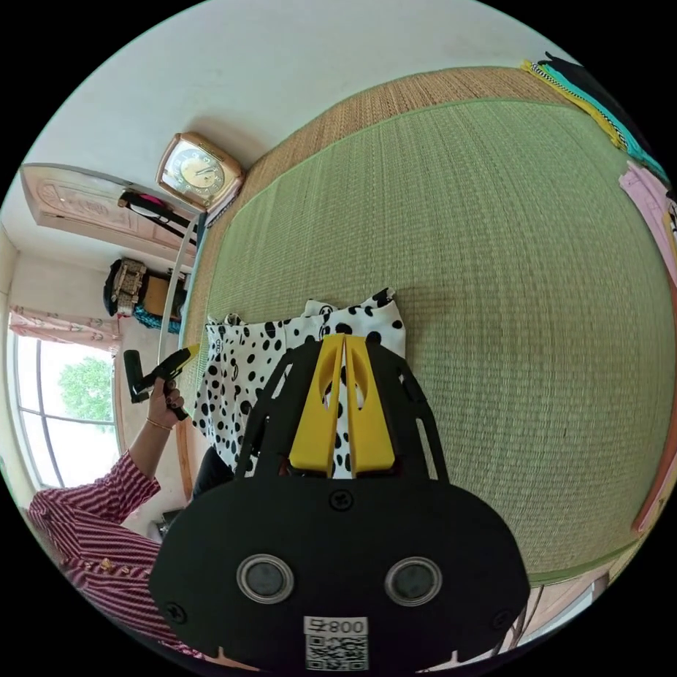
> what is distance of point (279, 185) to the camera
approximately 480 millimetres
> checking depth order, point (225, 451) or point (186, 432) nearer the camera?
point (225, 451)
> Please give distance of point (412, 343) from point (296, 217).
approximately 371 millimetres
